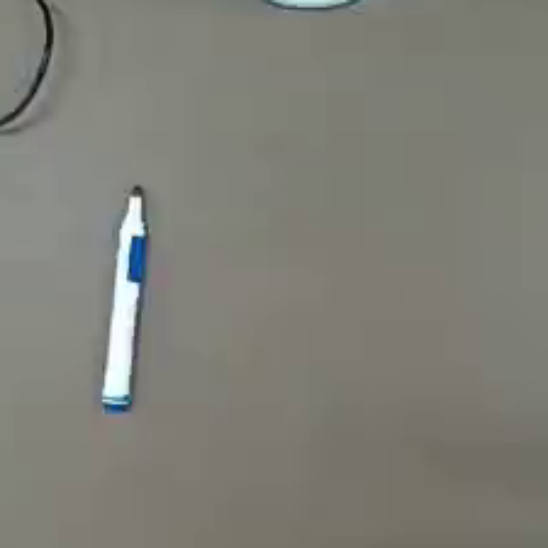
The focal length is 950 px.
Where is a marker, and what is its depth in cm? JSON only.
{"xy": [132, 232], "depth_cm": 57.3}
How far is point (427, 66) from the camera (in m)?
0.565
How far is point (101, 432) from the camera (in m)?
0.590
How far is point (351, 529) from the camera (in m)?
0.595
